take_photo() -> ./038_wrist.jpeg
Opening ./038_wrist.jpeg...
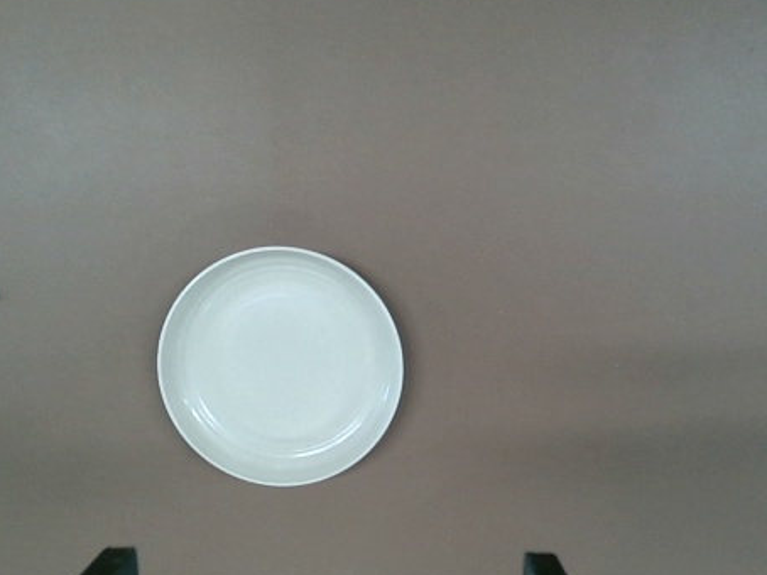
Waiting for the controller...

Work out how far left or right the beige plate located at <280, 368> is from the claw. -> 2.7 inches left
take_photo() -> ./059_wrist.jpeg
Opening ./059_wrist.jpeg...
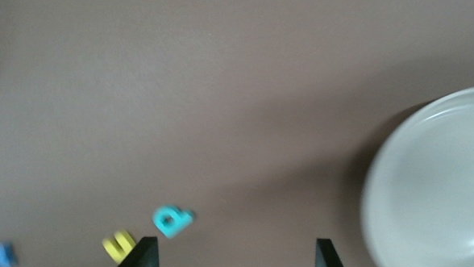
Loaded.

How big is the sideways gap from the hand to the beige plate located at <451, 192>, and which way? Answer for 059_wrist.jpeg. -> 7.4 inches right
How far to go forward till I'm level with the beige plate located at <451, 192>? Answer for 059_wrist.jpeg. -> 4.6 inches
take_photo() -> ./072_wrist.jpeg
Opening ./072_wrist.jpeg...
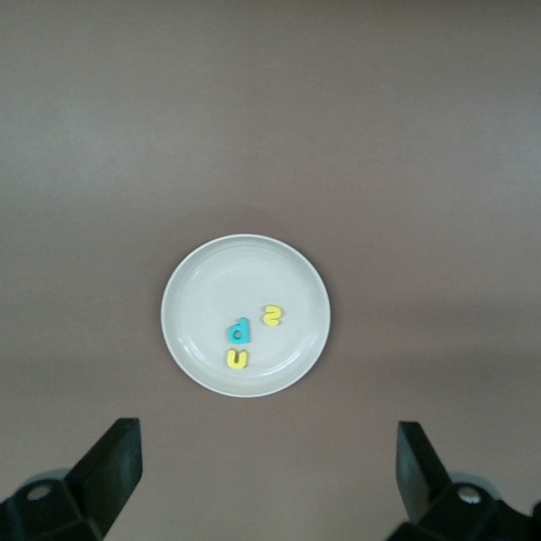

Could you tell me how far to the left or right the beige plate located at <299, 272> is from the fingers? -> 0.5 inches right
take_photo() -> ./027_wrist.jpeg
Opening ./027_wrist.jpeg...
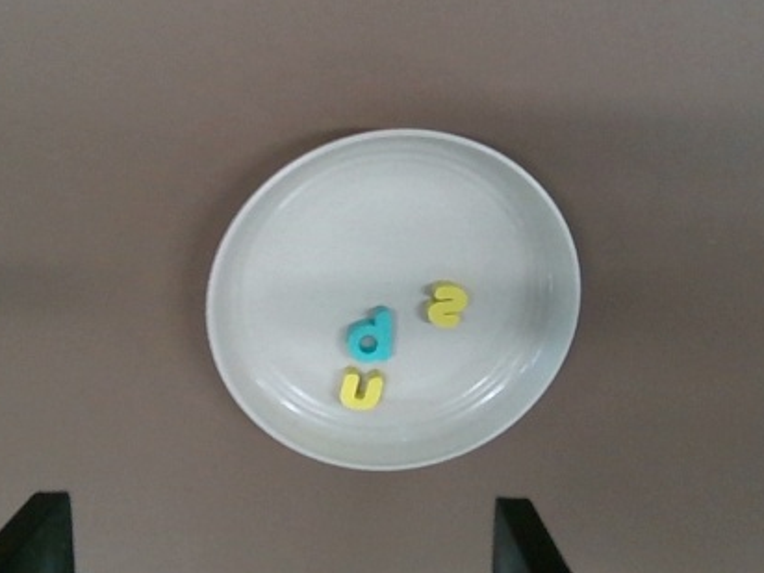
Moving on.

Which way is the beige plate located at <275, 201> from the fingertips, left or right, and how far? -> 0.7 inches left
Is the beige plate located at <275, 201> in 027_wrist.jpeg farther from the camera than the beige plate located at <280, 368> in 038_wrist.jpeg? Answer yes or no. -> no
